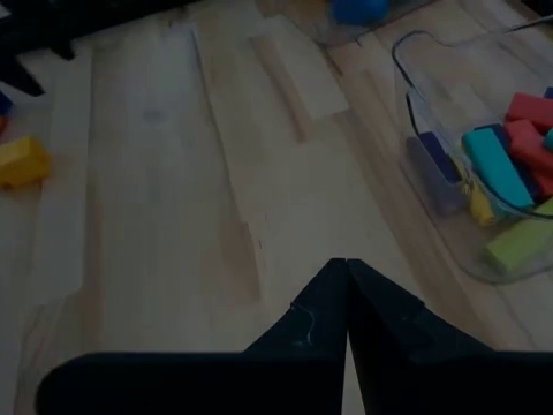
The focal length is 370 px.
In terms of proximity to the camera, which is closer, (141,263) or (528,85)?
(141,263)

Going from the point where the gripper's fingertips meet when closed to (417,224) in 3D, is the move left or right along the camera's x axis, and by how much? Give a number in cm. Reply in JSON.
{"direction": "right", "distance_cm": 9.1}

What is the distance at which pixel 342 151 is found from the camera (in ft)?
1.13

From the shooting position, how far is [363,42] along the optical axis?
0.43 metres

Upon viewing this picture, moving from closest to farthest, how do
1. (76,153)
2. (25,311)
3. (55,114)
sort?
1. (25,311)
2. (76,153)
3. (55,114)

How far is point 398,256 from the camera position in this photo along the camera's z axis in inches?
10.89

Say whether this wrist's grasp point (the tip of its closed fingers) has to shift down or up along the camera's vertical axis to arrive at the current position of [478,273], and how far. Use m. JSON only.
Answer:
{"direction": "down", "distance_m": 0.028}

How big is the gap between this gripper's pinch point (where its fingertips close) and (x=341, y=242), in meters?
0.19

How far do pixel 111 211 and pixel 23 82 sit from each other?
0.12 m

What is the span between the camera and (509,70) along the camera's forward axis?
36.1cm

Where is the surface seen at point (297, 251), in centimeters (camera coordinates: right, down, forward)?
(1.8, 3.5, 29.7)

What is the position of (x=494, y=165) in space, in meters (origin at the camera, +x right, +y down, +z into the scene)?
(0.163, -0.032, 0.264)

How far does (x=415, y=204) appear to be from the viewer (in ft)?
0.98

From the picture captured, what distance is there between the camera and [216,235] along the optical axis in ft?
1.06

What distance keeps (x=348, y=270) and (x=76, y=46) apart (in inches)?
23.36

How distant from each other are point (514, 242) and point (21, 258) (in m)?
0.40

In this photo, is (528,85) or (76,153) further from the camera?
(76,153)

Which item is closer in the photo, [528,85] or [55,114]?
[528,85]

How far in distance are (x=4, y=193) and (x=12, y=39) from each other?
0.28 metres

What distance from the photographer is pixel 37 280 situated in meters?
0.33

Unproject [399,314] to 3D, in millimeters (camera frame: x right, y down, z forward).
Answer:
(23, 20, 68)

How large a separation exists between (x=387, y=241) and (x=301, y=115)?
16.7 cm

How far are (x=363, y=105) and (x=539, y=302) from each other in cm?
23.5

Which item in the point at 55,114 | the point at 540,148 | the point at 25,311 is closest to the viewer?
the point at 540,148

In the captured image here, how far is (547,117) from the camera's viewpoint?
0.29m

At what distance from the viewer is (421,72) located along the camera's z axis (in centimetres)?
38.6

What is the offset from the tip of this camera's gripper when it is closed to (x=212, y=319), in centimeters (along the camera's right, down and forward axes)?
(-6.8, 6.3, 17.3)
